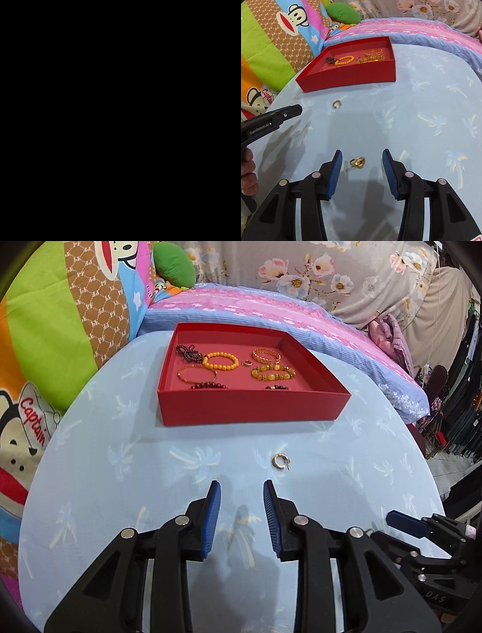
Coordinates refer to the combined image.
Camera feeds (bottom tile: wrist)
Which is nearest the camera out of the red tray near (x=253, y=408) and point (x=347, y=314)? the red tray near (x=253, y=408)
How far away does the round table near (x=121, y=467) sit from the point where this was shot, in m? 0.155m
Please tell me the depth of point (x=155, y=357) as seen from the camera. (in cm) 29.6cm
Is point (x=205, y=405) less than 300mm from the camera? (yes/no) yes
